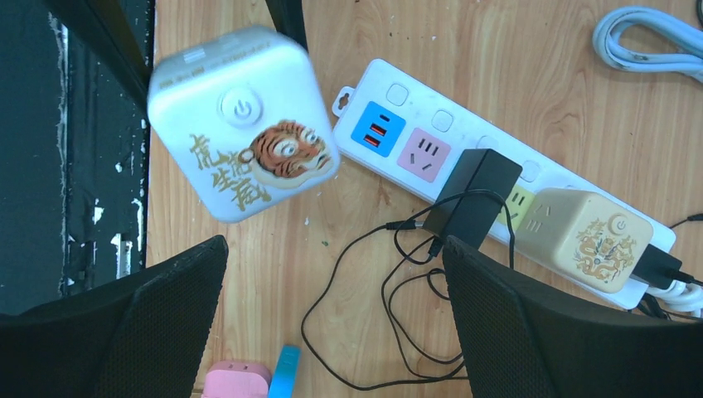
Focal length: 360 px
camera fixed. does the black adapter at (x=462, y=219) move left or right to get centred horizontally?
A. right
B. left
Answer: B.
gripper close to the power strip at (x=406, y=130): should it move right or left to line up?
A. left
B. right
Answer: B.
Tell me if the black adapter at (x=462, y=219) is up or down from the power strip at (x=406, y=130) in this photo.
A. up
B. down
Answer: B.
